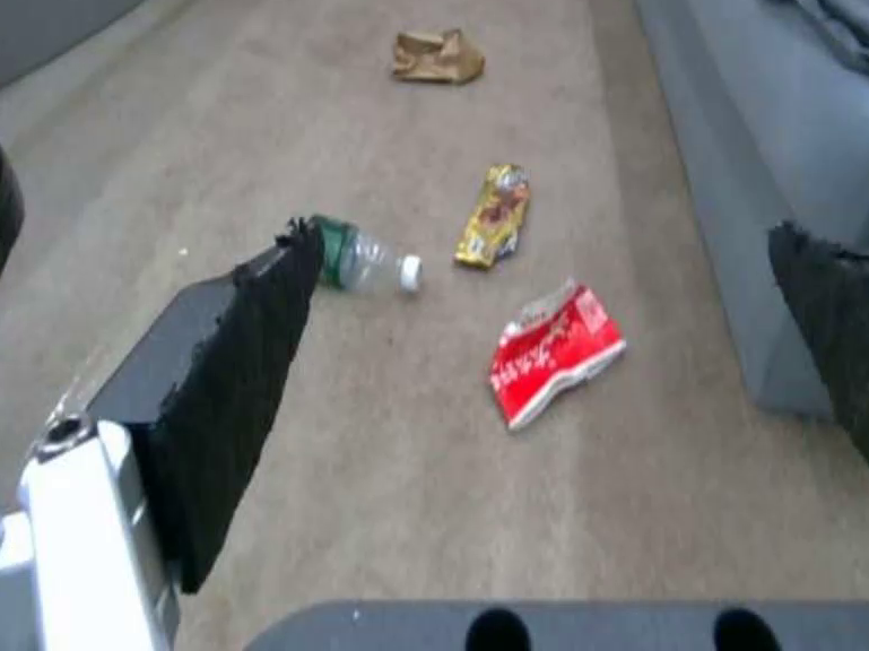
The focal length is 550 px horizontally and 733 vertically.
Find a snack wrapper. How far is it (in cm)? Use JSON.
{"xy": [562, 341], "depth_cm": 63.6}
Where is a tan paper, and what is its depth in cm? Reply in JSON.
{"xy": [431, 59], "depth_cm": 107.2}
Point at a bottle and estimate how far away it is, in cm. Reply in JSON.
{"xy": [358, 262], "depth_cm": 70.1}
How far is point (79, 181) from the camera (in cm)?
83.9
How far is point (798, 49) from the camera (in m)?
0.51
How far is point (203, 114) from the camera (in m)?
0.98
